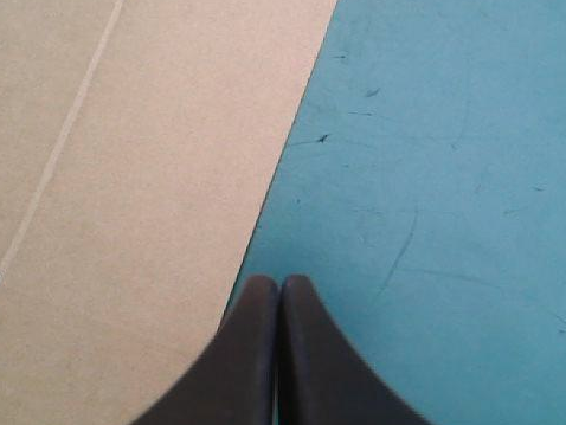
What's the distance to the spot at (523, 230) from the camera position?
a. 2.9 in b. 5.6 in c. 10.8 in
c
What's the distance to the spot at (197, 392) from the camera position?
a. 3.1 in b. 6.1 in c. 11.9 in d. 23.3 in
a
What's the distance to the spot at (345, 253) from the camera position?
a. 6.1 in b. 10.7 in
b
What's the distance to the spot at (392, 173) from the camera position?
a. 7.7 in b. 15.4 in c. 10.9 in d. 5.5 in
c
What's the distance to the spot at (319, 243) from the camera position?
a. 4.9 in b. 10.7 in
b
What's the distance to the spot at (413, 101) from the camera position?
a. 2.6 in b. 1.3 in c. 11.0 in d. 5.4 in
c
